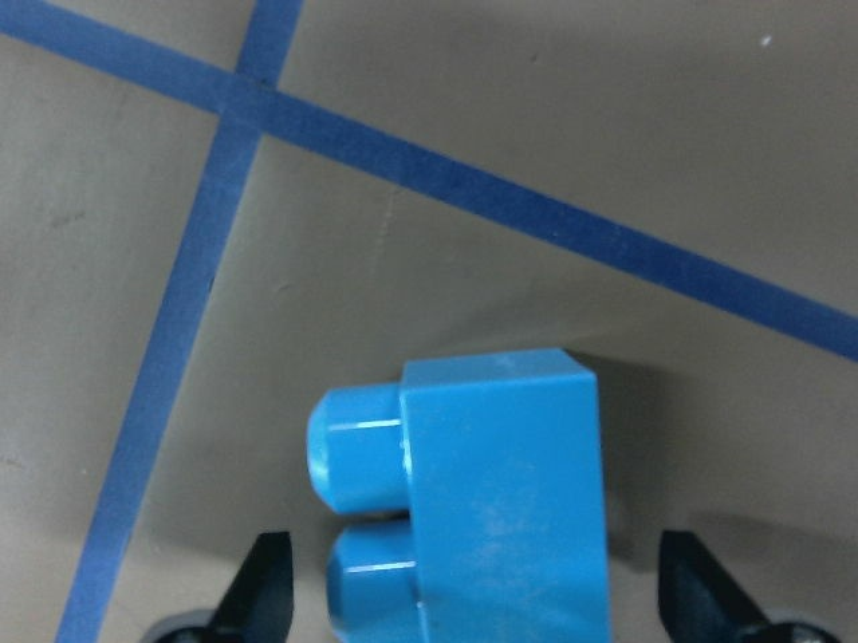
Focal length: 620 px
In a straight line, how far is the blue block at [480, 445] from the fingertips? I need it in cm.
5.3
